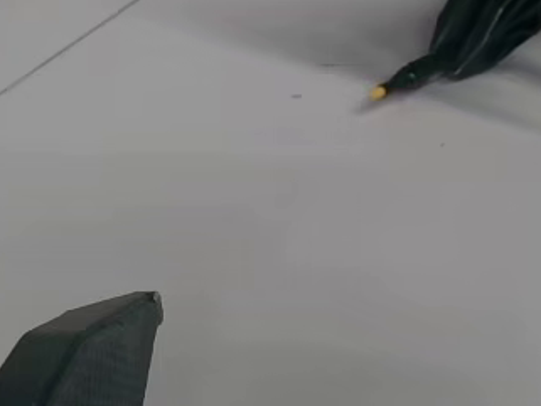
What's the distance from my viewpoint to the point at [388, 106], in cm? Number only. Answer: 24.7
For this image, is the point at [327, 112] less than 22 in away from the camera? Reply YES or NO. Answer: YES
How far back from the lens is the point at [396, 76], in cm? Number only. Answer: 25.4
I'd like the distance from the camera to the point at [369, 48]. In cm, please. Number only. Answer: 27.8
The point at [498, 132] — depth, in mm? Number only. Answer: 233
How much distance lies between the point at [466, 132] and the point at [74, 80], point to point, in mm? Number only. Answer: 152
